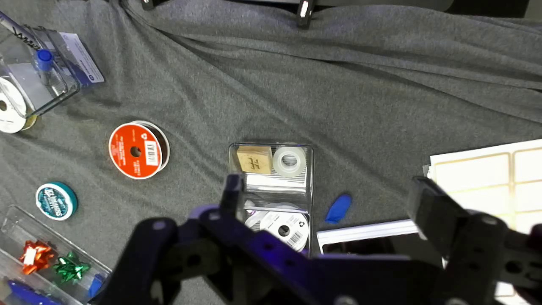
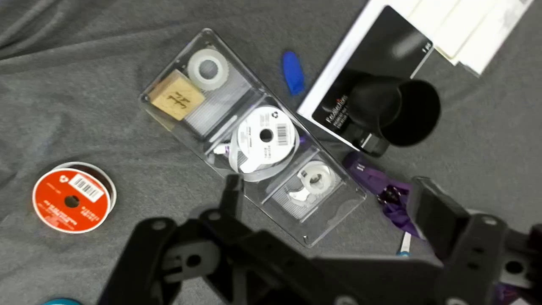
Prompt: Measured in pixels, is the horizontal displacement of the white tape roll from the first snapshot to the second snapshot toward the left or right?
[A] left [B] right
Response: [A] left

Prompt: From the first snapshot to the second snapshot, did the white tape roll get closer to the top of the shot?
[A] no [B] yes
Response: [B] yes

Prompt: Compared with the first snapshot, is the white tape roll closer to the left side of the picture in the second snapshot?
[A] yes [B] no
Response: [A] yes

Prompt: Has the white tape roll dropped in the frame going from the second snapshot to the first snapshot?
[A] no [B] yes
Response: [B] yes

